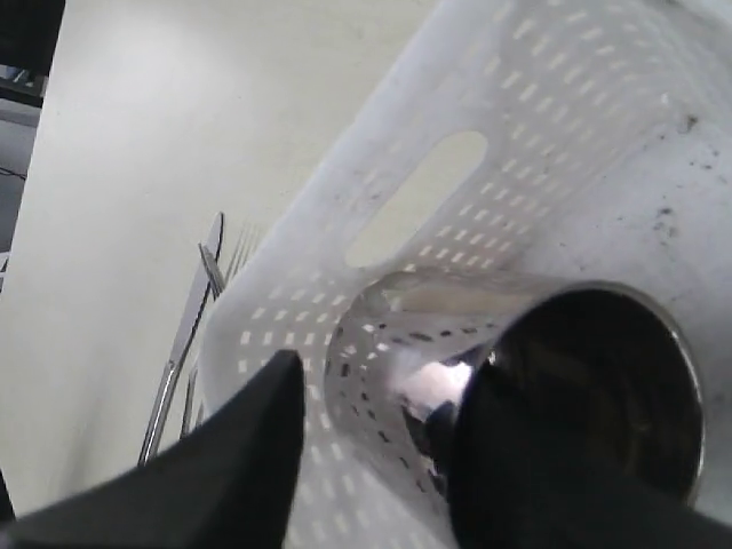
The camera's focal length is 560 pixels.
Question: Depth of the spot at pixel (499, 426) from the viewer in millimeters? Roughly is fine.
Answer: approx. 88 mm

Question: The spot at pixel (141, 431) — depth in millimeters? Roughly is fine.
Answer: approx. 384 mm

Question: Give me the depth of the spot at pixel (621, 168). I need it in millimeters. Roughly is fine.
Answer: approx. 169 mm

